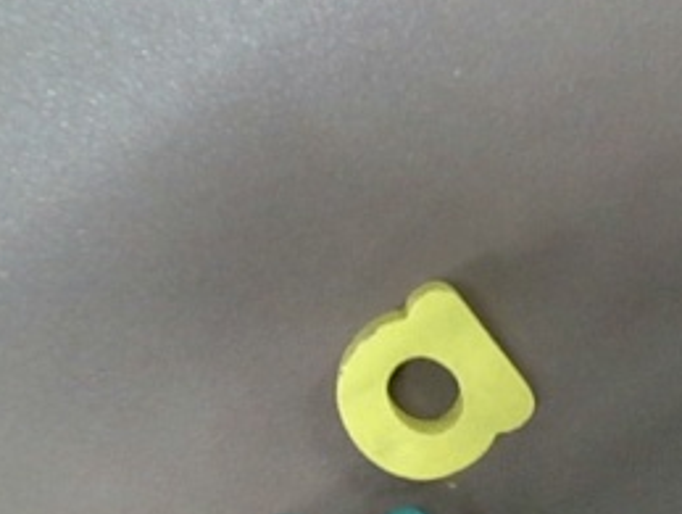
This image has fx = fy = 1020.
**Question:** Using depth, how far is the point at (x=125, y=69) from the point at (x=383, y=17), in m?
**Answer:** 0.038 m.

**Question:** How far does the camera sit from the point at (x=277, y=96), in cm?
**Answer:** 14.8 cm.

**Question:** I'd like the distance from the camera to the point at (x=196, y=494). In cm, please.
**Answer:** 15.8 cm.

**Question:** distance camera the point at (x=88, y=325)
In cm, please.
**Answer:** 15.4 cm.

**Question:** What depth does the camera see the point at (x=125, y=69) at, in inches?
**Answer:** 5.8 in.

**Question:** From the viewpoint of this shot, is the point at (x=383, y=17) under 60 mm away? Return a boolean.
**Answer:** False

